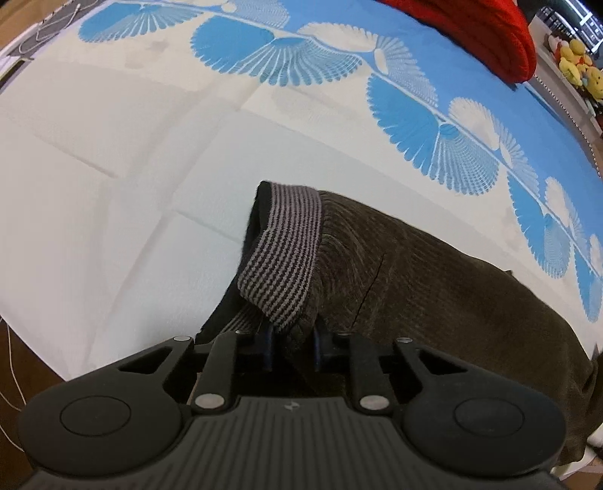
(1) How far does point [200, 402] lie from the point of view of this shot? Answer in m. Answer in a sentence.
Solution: The camera sees point [200, 402] at a depth of 0.059 metres.
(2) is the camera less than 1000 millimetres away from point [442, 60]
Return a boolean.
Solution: true
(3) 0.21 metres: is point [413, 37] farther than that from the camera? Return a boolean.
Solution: true
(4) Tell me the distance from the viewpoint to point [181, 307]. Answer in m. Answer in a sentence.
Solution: Point [181, 307] has a depth from the camera of 0.219 metres.
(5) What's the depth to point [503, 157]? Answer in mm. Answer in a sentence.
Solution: The z-distance from the camera to point [503, 157] is 392 millimetres.
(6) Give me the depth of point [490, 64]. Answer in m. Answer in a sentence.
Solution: Measured from the camera, point [490, 64] is 0.509 metres away.
